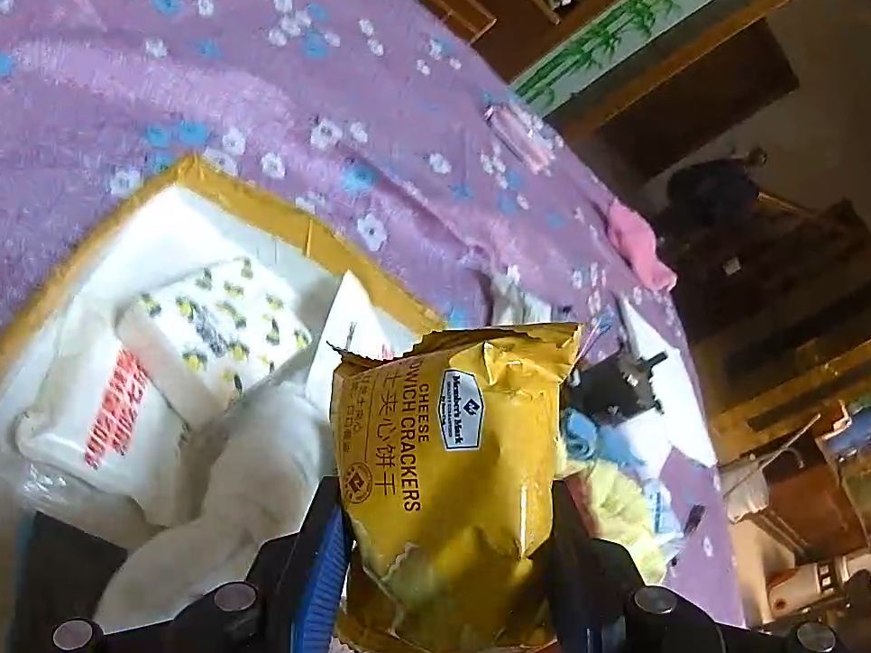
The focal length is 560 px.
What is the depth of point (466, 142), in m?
0.535
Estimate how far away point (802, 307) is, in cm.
210.6
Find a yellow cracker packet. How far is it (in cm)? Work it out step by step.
Pixel: (445, 435)
Endpoints: (342, 494), (550, 494)
Span in pixels = 550 - 342 = 208 px
Real span ~ 3.8 cm
Depth = focal length * real span / span in pixels = 560 * 3.8 / 208 = 10.2 cm
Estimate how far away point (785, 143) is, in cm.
388.2
